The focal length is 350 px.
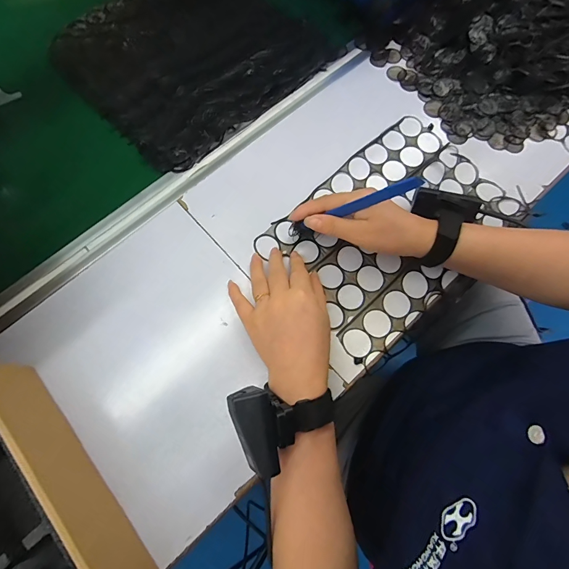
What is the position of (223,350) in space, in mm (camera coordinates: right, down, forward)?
(-68, 73, 388)

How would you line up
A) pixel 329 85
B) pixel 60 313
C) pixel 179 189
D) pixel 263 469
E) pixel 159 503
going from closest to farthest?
pixel 263 469, pixel 159 503, pixel 60 313, pixel 179 189, pixel 329 85

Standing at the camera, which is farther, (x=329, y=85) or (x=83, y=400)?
(x=329, y=85)

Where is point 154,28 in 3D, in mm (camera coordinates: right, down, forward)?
(-187, -369, 507)

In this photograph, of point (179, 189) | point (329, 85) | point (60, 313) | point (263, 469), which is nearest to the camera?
point (263, 469)

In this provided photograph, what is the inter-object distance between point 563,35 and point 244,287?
0.56 m

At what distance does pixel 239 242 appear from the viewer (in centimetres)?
42.3

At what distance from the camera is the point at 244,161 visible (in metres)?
0.46

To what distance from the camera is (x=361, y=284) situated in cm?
40.8

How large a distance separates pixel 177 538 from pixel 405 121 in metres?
0.55

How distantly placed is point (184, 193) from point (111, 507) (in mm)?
341

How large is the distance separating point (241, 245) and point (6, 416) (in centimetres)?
27.1

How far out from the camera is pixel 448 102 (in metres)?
0.48

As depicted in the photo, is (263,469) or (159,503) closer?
(263,469)

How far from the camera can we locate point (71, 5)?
662 millimetres

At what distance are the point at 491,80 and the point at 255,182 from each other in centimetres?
35.5

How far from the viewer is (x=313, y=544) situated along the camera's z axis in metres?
0.29

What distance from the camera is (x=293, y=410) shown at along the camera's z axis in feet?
0.99

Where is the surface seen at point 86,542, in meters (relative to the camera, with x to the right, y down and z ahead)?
(-0.155, 0.202, 0.275)

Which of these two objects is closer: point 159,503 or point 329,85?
point 159,503

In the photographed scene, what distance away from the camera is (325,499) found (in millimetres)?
305

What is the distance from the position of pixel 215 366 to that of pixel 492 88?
516mm

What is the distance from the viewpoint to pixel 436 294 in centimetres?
40.5
